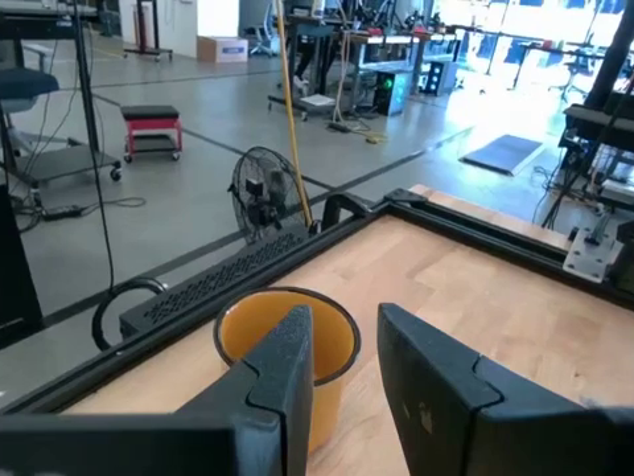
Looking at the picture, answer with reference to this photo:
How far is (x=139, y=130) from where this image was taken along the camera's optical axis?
3.060 meters

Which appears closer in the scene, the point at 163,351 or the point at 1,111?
the point at 163,351

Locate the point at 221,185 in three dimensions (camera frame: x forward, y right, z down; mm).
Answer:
(2925, -661, -358)

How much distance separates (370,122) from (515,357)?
4.522 m

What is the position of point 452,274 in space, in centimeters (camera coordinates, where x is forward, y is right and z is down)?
(62.0, 19.3, 5.2)

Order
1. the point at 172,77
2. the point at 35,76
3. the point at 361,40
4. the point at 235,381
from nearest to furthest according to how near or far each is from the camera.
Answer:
the point at 235,381 → the point at 35,76 → the point at 361,40 → the point at 172,77

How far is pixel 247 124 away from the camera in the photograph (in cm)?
422.3

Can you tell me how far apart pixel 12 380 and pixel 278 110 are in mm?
3948

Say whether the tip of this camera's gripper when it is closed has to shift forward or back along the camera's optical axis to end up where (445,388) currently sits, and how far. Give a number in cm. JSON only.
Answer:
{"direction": "back", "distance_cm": 4.3}

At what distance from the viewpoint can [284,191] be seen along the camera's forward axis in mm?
1805

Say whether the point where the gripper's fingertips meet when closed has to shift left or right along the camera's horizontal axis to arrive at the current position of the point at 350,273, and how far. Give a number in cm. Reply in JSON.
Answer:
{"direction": "right", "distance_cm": 3.9}

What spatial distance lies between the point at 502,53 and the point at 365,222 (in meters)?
5.380

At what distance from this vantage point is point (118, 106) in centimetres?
408.4

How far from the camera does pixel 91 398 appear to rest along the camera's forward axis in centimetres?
36.8

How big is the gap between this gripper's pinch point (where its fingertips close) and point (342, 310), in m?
0.258

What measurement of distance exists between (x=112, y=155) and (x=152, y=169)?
340 millimetres

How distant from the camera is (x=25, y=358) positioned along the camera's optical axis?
147.6 centimetres

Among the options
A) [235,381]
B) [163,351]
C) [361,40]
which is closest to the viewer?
[235,381]

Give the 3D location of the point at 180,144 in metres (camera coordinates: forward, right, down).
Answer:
(3.203, -1.036, -0.703)

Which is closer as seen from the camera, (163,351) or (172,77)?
(163,351)

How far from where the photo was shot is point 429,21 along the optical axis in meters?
5.194

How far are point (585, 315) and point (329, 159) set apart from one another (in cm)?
315.8

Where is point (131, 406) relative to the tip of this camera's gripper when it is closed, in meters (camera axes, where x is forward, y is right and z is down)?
(0.257, -0.169, 0.128)

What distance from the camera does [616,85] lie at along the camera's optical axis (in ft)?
3.655

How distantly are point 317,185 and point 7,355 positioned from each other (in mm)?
2120

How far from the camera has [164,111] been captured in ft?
10.227

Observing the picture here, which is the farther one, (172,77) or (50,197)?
(172,77)
